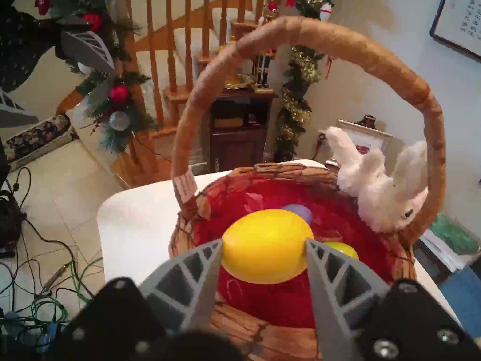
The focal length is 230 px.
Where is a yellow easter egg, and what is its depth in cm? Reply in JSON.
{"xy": [264, 244], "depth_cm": 11.5}
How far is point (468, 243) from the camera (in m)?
0.955
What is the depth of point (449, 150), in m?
1.084
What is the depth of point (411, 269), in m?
0.199
